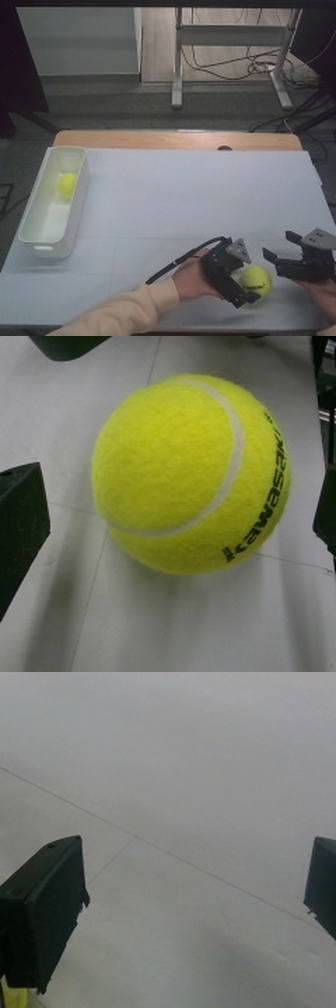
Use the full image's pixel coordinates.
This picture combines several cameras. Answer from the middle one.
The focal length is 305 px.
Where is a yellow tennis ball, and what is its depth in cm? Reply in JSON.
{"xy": [191, 473], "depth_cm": 8.0}
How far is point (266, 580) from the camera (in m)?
0.14
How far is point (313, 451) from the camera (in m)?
0.18
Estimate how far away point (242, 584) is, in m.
0.13
